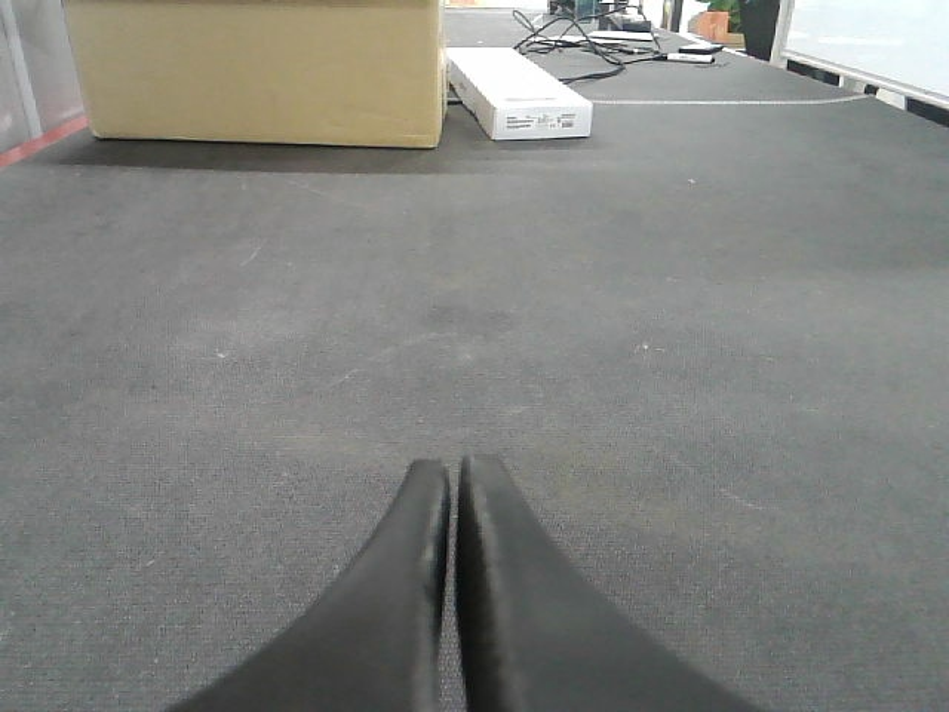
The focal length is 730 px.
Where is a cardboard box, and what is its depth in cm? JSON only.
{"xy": [260, 67], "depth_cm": 92.1}
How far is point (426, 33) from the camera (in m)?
0.903
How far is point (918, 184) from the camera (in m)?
0.841
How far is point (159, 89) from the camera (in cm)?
93.7
